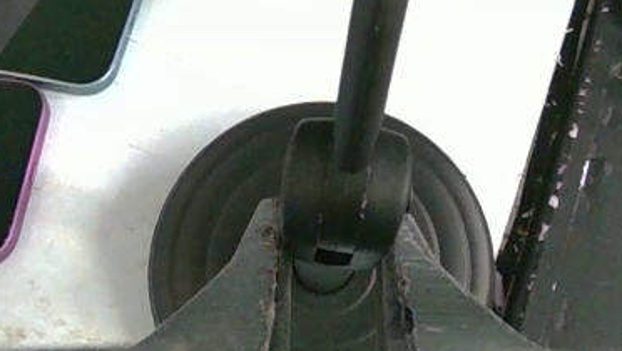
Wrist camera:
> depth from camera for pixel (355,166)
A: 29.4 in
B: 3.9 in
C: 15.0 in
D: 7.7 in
B: 3.9 in
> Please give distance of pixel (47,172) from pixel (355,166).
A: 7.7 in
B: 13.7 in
A: 7.7 in
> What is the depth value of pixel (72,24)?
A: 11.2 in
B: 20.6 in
A: 11.2 in
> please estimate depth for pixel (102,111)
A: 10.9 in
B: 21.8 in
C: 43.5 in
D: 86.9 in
A: 10.9 in
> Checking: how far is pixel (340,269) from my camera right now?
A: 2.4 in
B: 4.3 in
B: 4.3 in
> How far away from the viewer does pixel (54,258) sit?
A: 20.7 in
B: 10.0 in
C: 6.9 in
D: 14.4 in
B: 10.0 in
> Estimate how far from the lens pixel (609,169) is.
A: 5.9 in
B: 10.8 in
B: 10.8 in
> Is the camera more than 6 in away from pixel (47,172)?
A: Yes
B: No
A: Yes
